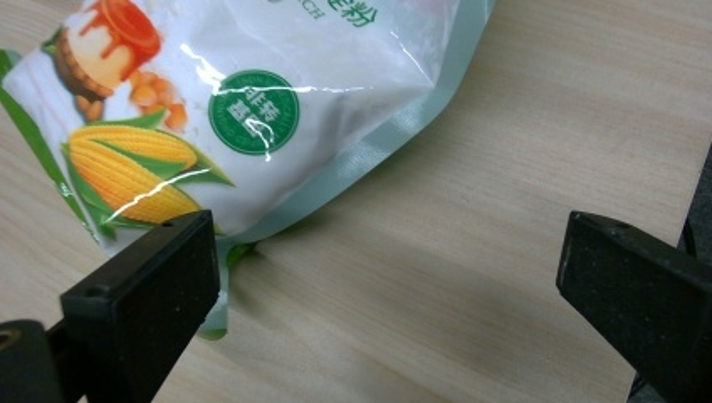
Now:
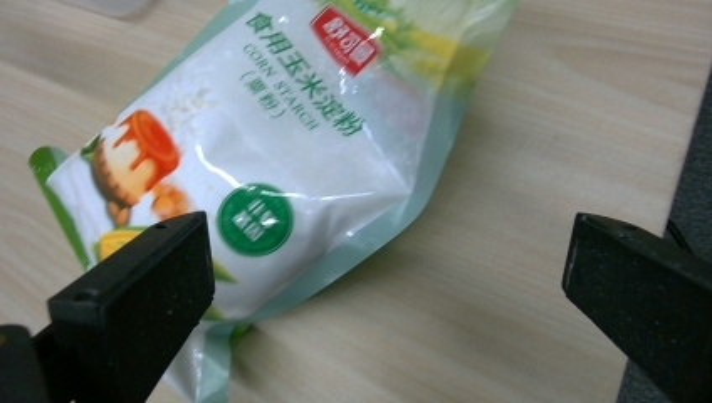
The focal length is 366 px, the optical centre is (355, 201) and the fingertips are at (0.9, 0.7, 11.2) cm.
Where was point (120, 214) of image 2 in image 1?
[91, 107]
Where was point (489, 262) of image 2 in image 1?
[515, 173]
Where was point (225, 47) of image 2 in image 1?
out of view
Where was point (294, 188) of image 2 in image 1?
[299, 77]
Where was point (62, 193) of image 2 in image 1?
[22, 94]
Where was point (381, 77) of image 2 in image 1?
out of view
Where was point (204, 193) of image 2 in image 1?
[192, 81]
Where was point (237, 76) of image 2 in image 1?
out of view
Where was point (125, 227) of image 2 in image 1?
[98, 122]
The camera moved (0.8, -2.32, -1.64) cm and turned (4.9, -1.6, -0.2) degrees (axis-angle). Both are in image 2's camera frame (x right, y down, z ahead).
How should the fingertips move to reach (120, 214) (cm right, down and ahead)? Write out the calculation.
In image 1: (91, 107)
Lens distortion: small
Without the rotation = (91, 107) rotated by (-4.9, 1.6, 0.2) degrees = (111, 140)
Shift in y = 140 - 214 = -74 px
Pixels from centre = 140 - 201 = -61 px
Depth = (focal length · move down - pixels from centre · move ahead) / shift = (366 · (-2.32) - (-61) · (-1.64)) / (-74) = (-849.12 - 100.04) / (-74) = -949.16 / (-74) = 12.8 cm
Right of the camera = (x - centre x) · depth / focal length = (120 - 355) · 12.8 / 366 = -8.2 cm
Down from the camera = (y - centre y) · depth / focal length = (214 - 201) · 12.8 / 366 = 0.5 cm
From the fingertips = (right, down, depth) - fingertips = (-8.2, 0.5, 12.8) - (0.9, 0.7, 11.2) = (-9.1, -0.2, 1.6) cm
Between the fingers? no
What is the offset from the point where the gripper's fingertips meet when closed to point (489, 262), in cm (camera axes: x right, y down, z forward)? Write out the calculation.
In image 1: (515, 173)
Lens distortion: small
Without the rotation = (515, 173) rotated by (-4.9, 1.6, 0.2) degrees = (527, 205)
Shift in y = 205 - 262 = -57 px
Pixels from centre = 205 - 201 = 4 px
Depth = (focal length · move down - pixels from centre · move ahead) / shift = (366 · (-2.32) - 4 · (-1.64)) / (-57) = (-849.12 - (-6.56)) / (-57) = -842.56 / (-57) = 14.8 cm
Right of the camera = (x - centre x) · depth / focal length = (489 - 355) · 14.8 / 366 = 5.4 cm
Down from the camera = (y - centre y) · depth / focal length = (262 - 201) · 14.8 / 366 = 2.5 cm
From the fingertips = (right, down, depth) - fingertips = (5.4, 2.5, 14.8) - (0.9, 0.7, 11.2) = (4.5, 1.8, 3.6) cm
Between the fingers? no
